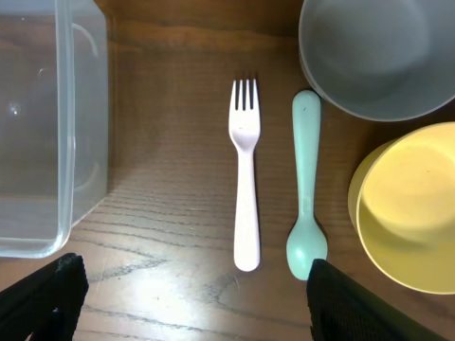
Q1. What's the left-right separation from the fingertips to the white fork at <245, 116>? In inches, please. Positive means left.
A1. -1.7

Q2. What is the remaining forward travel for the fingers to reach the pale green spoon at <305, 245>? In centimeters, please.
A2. 13.8

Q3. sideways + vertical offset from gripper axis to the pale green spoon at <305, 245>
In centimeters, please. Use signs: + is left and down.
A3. (-9.5, 9.6)

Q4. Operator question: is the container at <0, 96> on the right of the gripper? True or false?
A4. False.

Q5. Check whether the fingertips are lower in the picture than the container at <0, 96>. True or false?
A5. True.

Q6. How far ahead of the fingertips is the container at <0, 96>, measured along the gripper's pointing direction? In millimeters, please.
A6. 200

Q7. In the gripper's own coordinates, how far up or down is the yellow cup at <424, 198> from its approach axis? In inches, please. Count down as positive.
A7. 2.1

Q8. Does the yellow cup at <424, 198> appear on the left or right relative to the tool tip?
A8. right

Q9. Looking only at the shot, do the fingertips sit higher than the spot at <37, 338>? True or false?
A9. True.

